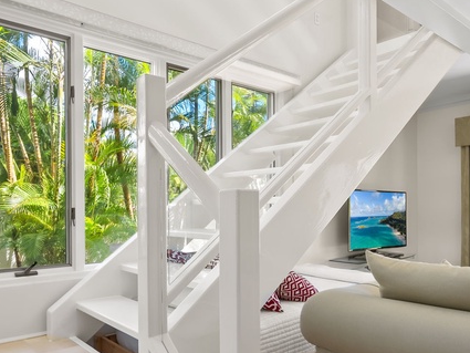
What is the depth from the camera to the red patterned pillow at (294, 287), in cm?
263.7
